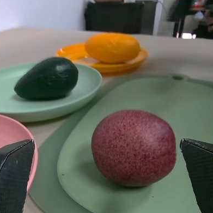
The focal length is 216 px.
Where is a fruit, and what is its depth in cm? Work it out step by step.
Position in the image: (133, 147)
Edges: (91, 148), (175, 148)
Apparent size = 175 − 91 = 84 px
Actual size ≈ 5.9 cm
Distance = focal length × actual size ÷ apparent size = 216 × 5.9 ÷ 84 = 15.2 cm
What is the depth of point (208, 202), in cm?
7.9
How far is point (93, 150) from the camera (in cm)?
15.9
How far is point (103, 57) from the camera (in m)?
0.42
